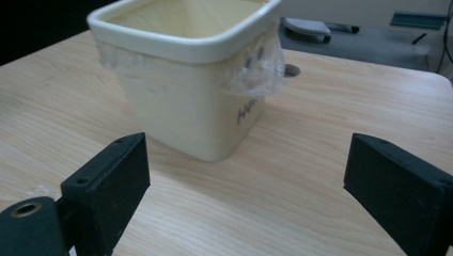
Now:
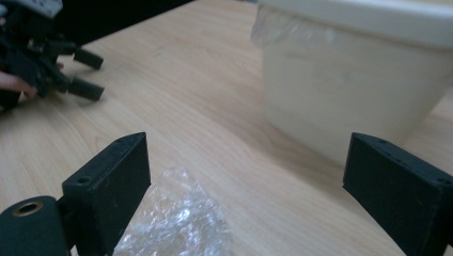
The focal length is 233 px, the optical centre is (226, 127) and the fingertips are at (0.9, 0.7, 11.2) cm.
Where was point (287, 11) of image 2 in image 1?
[111, 43]
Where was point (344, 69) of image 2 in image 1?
[161, 83]
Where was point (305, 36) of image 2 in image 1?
[128, 61]
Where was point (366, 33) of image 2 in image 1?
[157, 57]
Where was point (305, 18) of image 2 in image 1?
[123, 48]
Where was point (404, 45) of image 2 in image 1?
[178, 63]
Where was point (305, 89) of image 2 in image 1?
[149, 101]
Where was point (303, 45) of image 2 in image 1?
[130, 67]
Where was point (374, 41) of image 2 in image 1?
[164, 61]
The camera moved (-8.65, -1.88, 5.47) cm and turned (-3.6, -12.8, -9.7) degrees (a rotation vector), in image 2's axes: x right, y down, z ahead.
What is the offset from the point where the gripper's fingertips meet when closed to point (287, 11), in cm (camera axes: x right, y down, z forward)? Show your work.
In image 1: (111, 43)
Lens distortion: small
With the camera's turn undone = (111, 43) rotated by (3.6, 12.8, 9.7) degrees = (184, 20)
Shift in x = 184 - 287 = -103 px
Pixels from centre = 184 - 226 = -42 px
Depth = (focal length * move right - pixels from centre * move ahead) / shift = (233 * (-8.65) - (-42) * 5.47) / (-103) = (-2015.45 - (-229.74)) / (-103) = -1785.71 / (-103) = 17.3 cm
Right of the camera ~ 4.7 cm
Down from the camera ~ -8.7 cm
From the fingertips = (right, down, depth) - fingertips = (4.7, -8.7, 17.3) - (0.9, 0.7, 11.2) = (3.8, -9.4, 6.1) cm
Would the fingertips close on that exact spot? no
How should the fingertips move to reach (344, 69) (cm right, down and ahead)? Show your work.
In image 1: (161, 83)
Lens distortion: small
With the camera's turn undone = (161, 83) rotated by (3.6, 12.8, 9.7) degrees = (223, 63)
Shift in x = 223 - 344 = -121 px
Pixels from centre = 223 - 226 = -3 px
Depth = (focal length * move right - pixels from centre * move ahead) / shift = (233 * (-8.65) - (-3) * 5.47) / (-121) = (-2015.45 - (-16.41)) / (-121) = -1999.04 / (-121) = 16.5 cm
Right of the camera = (x - centre x) * depth / focal length = (344 - 226) * 16.5 / 233 = 8.4 cm
Down from the camera = (y - centre y) * depth / focal length = (69 - 127) * 16.5 / 233 = -4.1 cm
From the fingertips = (right, down, depth) - fingertips = (8.4, -4.1, 16.5) - (0.9, 0.7, 11.2) = (7.5, -4.8, 5.3) cm
Would the fingertips close on that exact spot? no
